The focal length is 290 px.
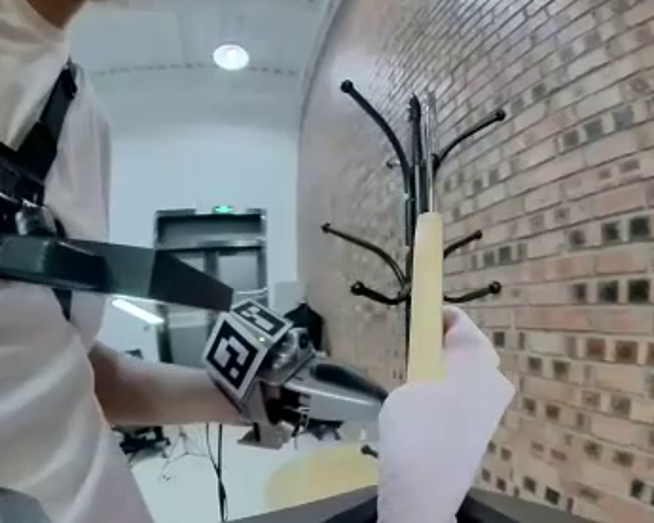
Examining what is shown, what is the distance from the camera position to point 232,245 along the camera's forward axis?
11.760ft

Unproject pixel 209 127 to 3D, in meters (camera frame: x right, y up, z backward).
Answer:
(-1.469, 1.628, -3.622)

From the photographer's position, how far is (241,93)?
12.027 ft

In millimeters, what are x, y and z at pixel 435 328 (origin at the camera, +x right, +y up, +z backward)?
(38, -23, -96)

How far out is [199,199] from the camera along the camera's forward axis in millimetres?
3560

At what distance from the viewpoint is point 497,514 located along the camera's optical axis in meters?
0.05

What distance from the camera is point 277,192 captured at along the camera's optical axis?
3606mm

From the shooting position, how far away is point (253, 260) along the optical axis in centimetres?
359.1

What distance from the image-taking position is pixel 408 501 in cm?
5.8

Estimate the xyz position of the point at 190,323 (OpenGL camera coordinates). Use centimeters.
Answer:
(-164.2, -65.8, -345.6)

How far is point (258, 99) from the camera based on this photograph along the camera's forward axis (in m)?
3.67

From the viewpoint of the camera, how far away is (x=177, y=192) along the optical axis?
3553 mm
